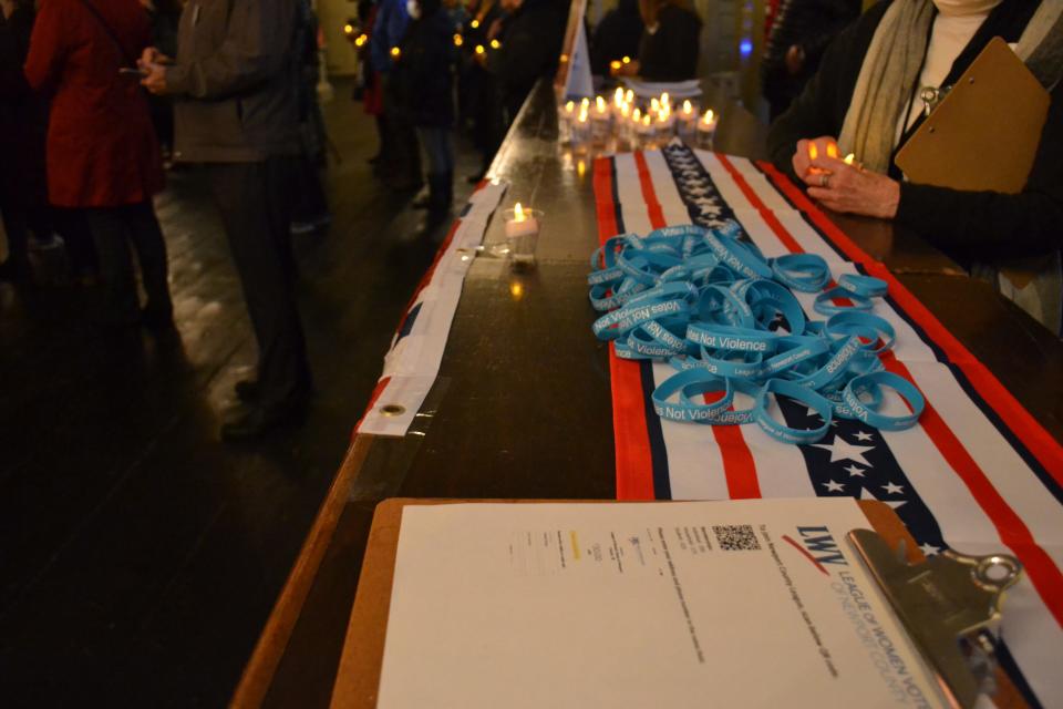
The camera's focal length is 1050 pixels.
Out of the blue silicone wristband seen at (871, 407) and the votive candle in glass holder seen at (522, 235), closest to the camera is the blue silicone wristband.
The estimated depth of the surface at (591, 593) from the camera is 64cm.
Measured point to point, the surface at (422, 483) and the blue silicone wristband seen at (871, 407) are 37cm apart.
Relative to the camera, the brown clipboard seen at (981, 127) sits at a depth of 122cm.
When the surface at (97, 533) and the surface at (422, 483) are compared by distance to the camera, the closer is the surface at (422, 483).
